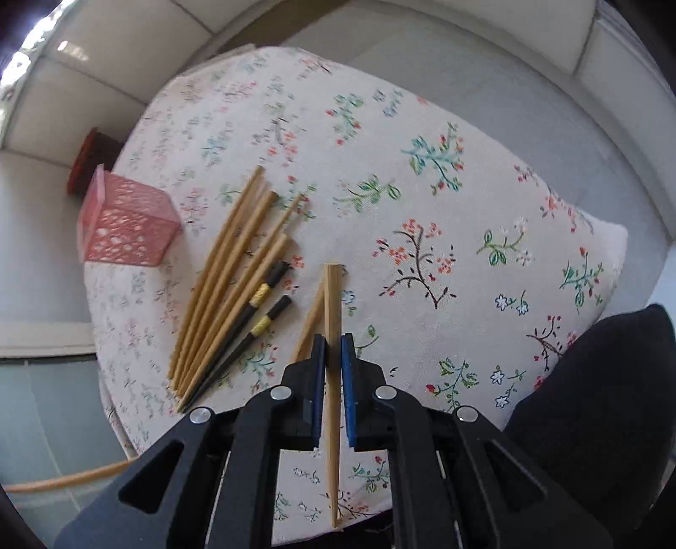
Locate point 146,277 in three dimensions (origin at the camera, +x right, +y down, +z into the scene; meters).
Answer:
(-0.236, -0.002, 0.269)

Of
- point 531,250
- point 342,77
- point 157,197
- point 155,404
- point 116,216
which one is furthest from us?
point 155,404

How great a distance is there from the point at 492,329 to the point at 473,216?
0.076 meters

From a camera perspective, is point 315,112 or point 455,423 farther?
point 315,112

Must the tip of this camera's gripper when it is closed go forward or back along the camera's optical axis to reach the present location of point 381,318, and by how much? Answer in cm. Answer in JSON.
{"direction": "forward", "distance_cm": 4.3}

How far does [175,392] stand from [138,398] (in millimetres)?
137

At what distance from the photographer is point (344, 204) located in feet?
0.606

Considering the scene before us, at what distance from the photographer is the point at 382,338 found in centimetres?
17.1

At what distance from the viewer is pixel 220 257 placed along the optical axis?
0.213 meters

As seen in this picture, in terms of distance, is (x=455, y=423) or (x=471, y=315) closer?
(x=455, y=423)

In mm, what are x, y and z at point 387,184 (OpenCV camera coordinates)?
(38, -67, 174)

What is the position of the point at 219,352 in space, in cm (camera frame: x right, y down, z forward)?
(-10.2, 6.6, 21.2)

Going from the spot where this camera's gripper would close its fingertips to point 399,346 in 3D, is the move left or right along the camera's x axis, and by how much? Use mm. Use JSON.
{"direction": "right", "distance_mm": 44}

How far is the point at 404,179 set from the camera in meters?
0.170

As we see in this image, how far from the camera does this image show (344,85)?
0.622 ft

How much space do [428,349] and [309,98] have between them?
0.774 feet

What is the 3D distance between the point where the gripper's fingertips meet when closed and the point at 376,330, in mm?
52

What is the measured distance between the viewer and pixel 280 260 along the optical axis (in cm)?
20.0

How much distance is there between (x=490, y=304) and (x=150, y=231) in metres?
0.294

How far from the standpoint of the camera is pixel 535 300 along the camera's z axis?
136mm

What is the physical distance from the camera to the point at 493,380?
144 millimetres

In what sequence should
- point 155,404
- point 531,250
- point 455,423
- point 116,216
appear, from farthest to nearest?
point 155,404 → point 116,216 → point 531,250 → point 455,423

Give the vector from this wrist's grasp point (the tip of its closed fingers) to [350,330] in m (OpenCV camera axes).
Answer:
(0.011, 0.000, 0.050)

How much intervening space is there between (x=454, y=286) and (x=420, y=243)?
3.7 centimetres

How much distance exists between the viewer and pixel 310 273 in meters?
0.191

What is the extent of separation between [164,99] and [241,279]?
372 mm

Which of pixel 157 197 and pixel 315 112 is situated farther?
pixel 157 197
